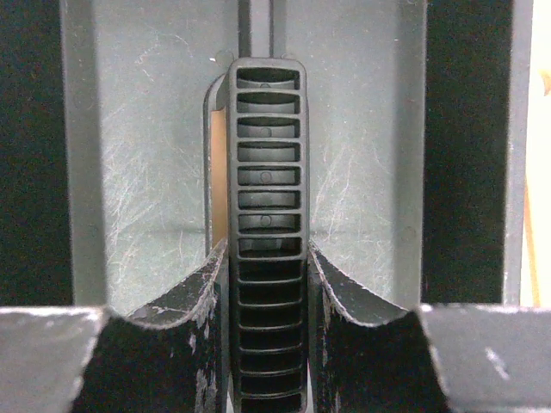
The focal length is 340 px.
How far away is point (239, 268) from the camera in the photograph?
0.11 metres

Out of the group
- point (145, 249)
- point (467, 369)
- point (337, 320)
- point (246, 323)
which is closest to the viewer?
point (467, 369)

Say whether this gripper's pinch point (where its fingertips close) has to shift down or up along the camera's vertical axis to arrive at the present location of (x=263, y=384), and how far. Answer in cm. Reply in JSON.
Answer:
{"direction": "down", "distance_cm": 3.9}

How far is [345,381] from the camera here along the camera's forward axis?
0.06 m

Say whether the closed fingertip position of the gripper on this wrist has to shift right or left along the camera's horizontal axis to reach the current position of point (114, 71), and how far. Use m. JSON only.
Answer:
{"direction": "left", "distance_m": 0.065}

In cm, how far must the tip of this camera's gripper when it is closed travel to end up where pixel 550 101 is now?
33.4

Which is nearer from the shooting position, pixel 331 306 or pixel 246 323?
pixel 331 306

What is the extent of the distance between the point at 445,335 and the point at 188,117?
13.2 cm

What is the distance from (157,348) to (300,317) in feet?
0.25

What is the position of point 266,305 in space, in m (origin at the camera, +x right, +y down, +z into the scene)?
(-0.002, 0.031, 0.106)

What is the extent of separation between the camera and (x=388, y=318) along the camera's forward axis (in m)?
0.07

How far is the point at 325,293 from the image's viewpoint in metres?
0.09

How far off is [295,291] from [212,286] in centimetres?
3.3

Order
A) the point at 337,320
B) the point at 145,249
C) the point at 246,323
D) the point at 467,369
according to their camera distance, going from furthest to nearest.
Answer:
the point at 145,249 → the point at 246,323 → the point at 337,320 → the point at 467,369

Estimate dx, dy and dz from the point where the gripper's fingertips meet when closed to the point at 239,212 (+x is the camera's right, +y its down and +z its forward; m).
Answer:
(-0.009, -0.016, -0.040)

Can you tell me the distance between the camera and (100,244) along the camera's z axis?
5.46 inches

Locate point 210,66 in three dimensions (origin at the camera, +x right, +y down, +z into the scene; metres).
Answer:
(-0.027, -0.061, 0.144)

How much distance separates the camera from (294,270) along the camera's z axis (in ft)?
0.37

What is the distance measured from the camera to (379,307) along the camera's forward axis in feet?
0.26

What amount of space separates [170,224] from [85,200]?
36 mm

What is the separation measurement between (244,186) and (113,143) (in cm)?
6.8

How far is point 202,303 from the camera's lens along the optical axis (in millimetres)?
83

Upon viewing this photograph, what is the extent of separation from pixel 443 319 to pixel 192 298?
65 mm

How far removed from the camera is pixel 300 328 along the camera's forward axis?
0.373ft

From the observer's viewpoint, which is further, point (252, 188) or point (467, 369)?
point (252, 188)

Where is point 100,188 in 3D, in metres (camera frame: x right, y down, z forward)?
(-0.072, -0.008, 0.140)

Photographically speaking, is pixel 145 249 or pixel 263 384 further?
pixel 145 249
